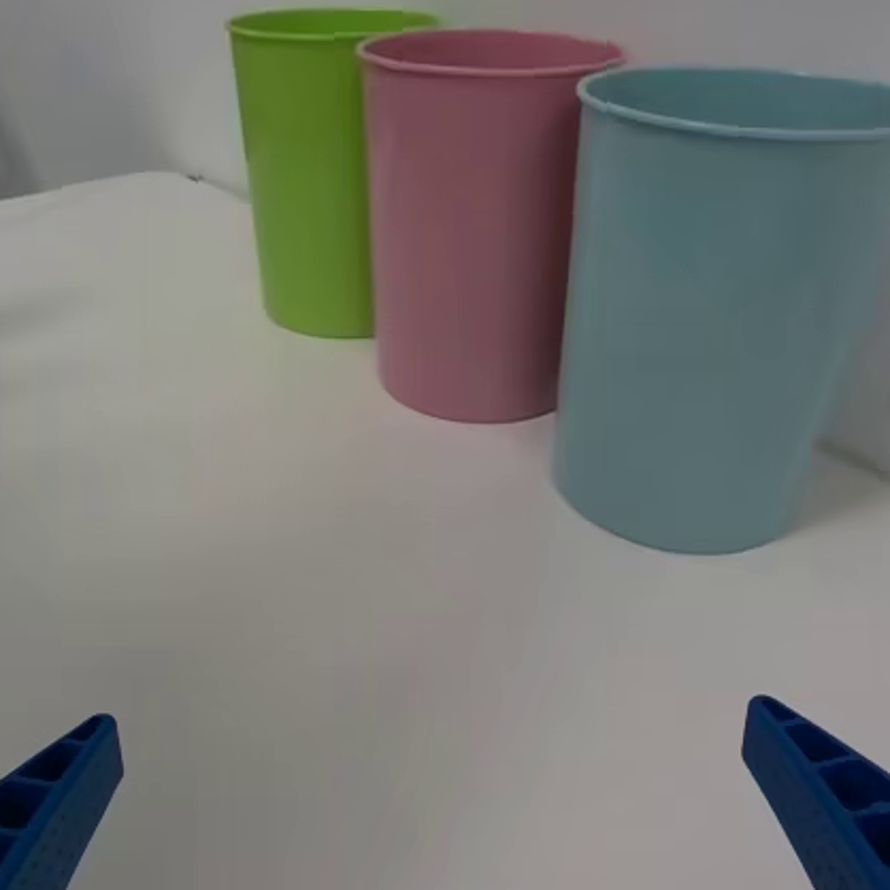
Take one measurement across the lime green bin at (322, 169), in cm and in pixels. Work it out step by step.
Real size ≈ 26.5 cm
Edge pixels: (334, 9), (334, 339)
Size in the image = 339 - 9 = 330 px
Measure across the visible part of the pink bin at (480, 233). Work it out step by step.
Real size ≈ 26.3 cm
Edge pixels: (492, 30), (492, 422)
Size in the image = 422 - 30 = 392 px
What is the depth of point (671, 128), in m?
0.341
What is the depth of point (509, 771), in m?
0.346
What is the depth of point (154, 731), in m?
0.361
